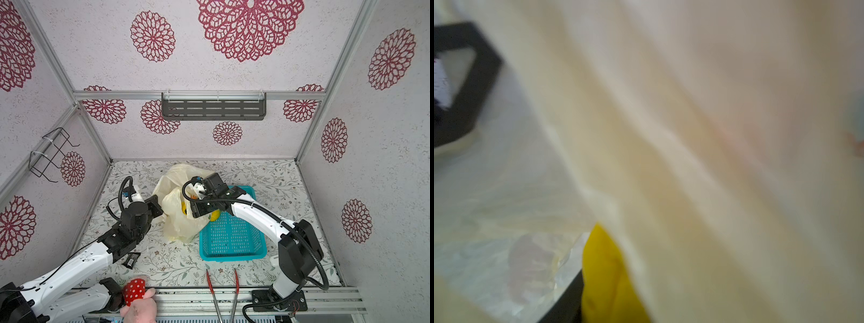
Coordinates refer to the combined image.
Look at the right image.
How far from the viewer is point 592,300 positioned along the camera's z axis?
6.3cm

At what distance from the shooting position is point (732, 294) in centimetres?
6.4

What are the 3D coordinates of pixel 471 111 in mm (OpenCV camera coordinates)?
(-96, -25, 101)

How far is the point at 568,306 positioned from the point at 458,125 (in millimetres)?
102

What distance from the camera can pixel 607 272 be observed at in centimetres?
6.8

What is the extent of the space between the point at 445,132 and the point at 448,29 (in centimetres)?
4.7

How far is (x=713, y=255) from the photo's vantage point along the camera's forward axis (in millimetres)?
130

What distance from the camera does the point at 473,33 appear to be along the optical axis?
9.7 centimetres

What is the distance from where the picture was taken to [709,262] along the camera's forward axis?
0.082 metres

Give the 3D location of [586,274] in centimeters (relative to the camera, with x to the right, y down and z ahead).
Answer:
(-2.2, 3.8, 6.7)

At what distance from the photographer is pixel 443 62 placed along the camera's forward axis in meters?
0.093

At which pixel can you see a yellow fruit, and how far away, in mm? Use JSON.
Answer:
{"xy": [607, 279], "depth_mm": 66}

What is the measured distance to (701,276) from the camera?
11.8 cm
